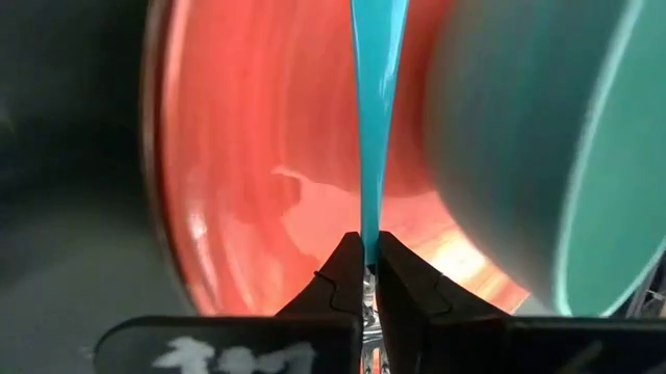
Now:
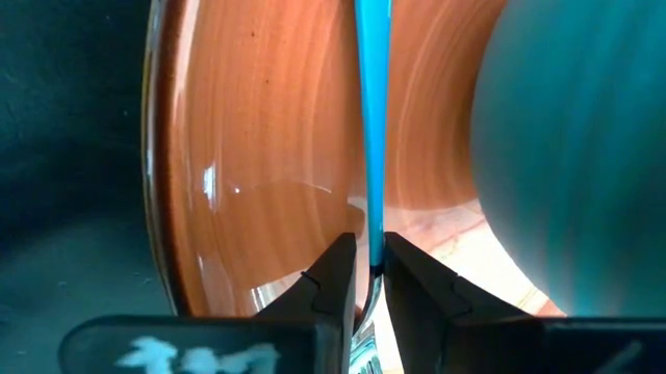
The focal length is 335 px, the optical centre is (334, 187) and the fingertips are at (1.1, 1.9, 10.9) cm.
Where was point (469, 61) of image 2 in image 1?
[417, 58]
